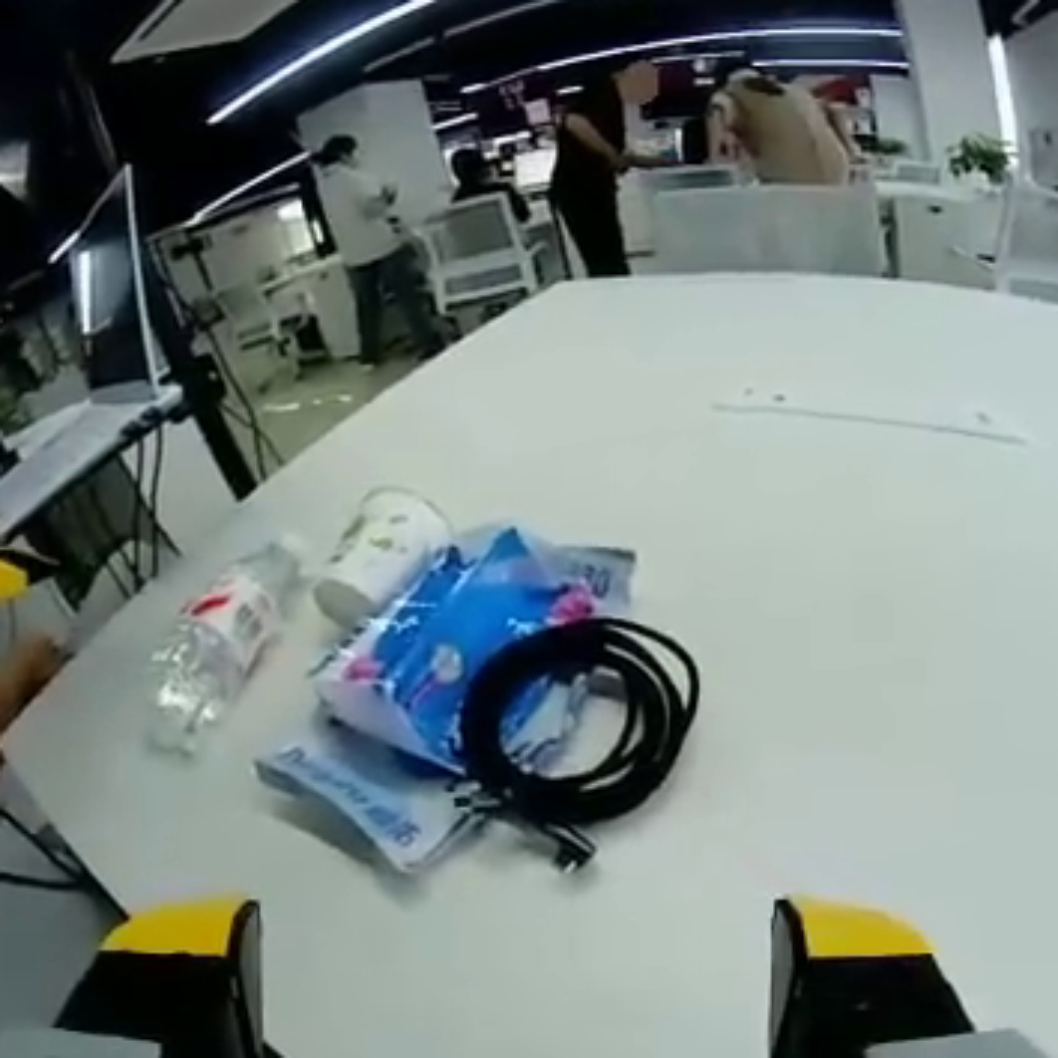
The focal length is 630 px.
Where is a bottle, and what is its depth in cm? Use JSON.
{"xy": [219, 635], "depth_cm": 37.3}
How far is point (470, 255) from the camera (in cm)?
274.5
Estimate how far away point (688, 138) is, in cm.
208.8
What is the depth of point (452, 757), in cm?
28.6
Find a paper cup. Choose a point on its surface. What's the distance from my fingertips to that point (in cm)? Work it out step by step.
Where the fingertips would meet: at (550, 882), depth ≈ 12.8 cm
Paper cup: at (398, 530), depth ≈ 38.3 cm
Forward = object depth − fingertip depth = 38.3 − 12.8 = 25.5 cm
Right of the fingertips ≈ -7.2 cm
Down from the fingertips ≈ -11.3 cm
Distance = √(forward² + right² + down²) = √(25.5² + (-7.2)² + (-11.3)²) = 28.8 cm
